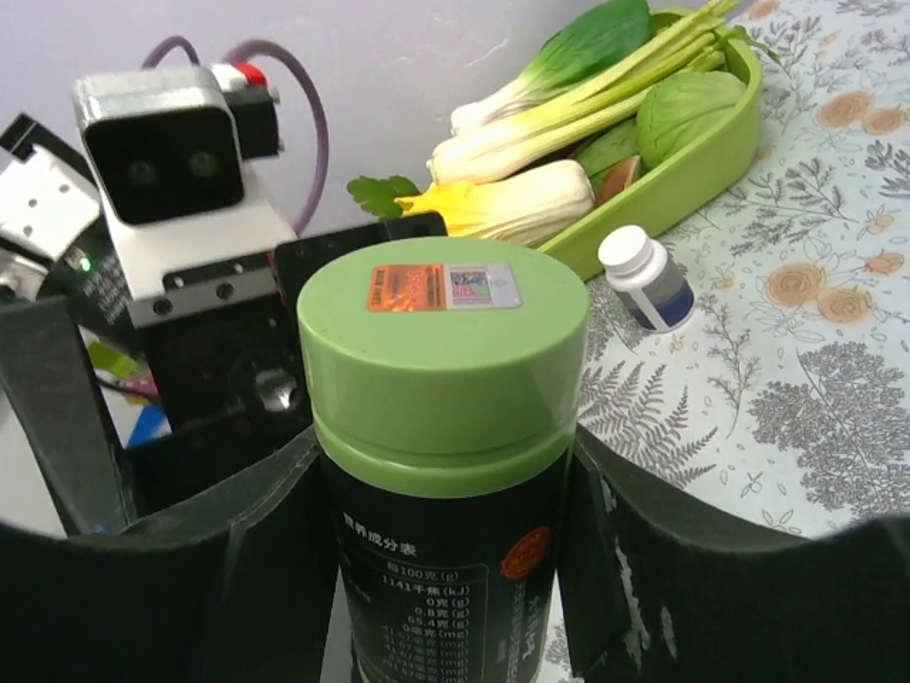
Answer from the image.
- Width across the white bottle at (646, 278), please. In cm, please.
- approx. 4.7 cm
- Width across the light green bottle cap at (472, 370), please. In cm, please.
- approx. 4.3 cm
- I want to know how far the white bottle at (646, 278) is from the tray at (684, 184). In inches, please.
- approx. 4.4 in
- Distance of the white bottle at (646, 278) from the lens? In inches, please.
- approx. 16.6 in
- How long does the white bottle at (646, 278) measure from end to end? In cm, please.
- approx. 9.6 cm
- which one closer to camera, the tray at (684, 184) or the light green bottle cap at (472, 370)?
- the light green bottle cap
